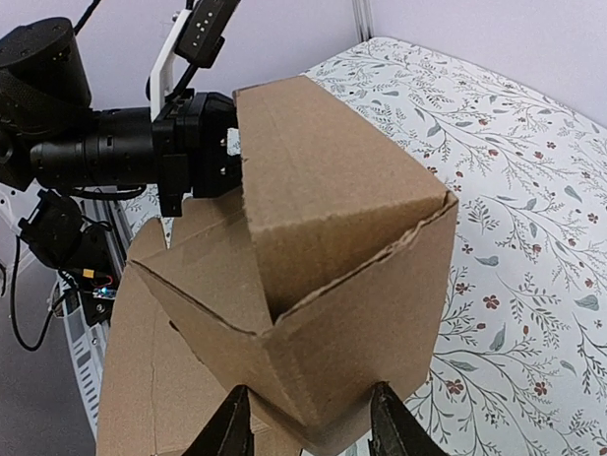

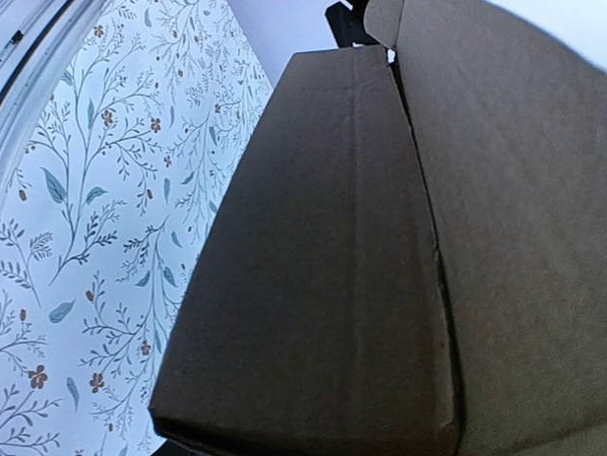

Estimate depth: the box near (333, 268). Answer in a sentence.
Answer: The camera is 2.5 in from the box near (333, 268).
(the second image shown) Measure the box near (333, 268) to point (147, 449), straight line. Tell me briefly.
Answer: 13.9 in or so.
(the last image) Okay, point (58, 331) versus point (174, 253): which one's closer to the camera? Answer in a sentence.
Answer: Point (58, 331) is nearer the lens.
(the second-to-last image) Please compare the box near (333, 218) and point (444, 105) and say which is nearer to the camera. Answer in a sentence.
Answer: The box near (333, 218) is closer to the camera.
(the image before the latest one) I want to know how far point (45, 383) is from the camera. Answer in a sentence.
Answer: It's about 13.6 in away.
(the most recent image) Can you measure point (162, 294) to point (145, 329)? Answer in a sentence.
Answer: It comes to 1.9 in.
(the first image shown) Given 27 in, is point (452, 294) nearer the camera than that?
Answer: Yes
